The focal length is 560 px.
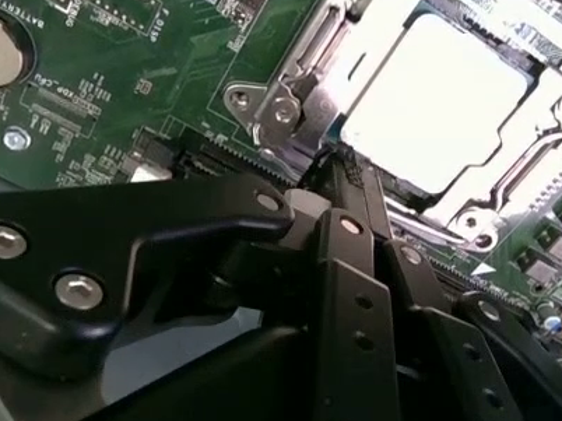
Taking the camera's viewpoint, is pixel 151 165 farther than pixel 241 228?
Yes

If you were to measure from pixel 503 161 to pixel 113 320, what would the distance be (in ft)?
0.439

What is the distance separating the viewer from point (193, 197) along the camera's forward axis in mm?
103

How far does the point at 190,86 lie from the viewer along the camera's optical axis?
6.45 inches

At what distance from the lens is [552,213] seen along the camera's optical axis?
0.182 metres

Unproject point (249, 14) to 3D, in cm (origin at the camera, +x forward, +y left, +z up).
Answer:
(15.4, 0.8, 5.4)

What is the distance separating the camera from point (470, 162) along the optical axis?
167mm

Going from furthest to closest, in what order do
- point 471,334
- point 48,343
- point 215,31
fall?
point 215,31
point 471,334
point 48,343

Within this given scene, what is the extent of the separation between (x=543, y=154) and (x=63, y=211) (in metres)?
0.141

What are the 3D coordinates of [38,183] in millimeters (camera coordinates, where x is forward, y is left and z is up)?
(182, 78, 8)

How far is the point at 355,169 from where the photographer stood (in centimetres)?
15.0

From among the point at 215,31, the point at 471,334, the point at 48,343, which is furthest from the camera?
the point at 215,31

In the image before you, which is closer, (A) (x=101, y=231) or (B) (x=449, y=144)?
(A) (x=101, y=231)

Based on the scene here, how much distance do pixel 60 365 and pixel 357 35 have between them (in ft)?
0.371

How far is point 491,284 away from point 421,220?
4.2cm

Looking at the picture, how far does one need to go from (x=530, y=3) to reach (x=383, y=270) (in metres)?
0.088

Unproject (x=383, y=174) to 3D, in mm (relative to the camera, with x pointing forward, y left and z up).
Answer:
(173, -32, 11)

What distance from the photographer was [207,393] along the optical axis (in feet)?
0.234

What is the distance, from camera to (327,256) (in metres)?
0.102

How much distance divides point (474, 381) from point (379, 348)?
1.6cm

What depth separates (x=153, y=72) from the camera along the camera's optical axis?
0.162 meters

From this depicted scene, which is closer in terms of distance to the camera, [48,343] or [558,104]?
[48,343]

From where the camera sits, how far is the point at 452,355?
0.088 metres
